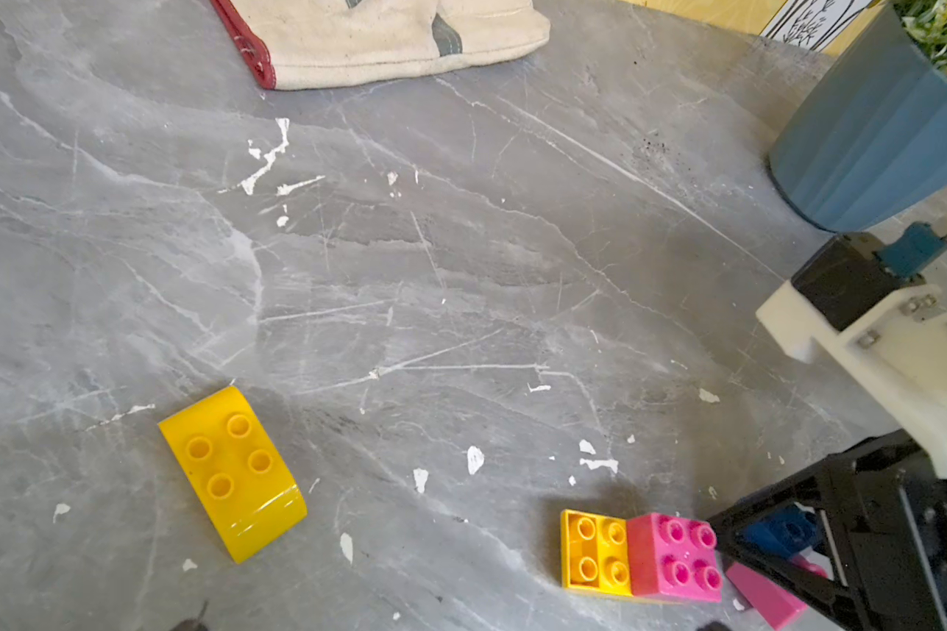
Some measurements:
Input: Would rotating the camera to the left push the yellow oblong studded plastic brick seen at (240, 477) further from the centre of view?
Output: no
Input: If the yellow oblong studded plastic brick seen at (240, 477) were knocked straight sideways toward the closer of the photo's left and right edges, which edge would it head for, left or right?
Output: left
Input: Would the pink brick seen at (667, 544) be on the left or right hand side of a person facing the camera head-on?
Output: left
